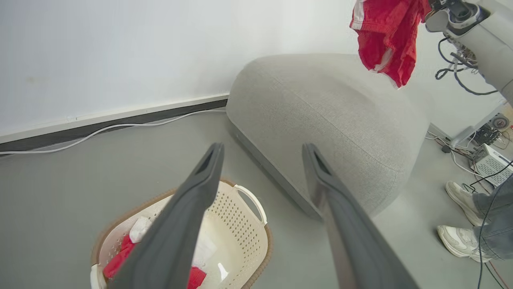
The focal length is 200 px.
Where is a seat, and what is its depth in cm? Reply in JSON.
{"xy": [328, 120], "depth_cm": 44.4}
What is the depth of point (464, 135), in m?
1.23
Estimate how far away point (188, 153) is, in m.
0.59
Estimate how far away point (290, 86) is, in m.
0.50
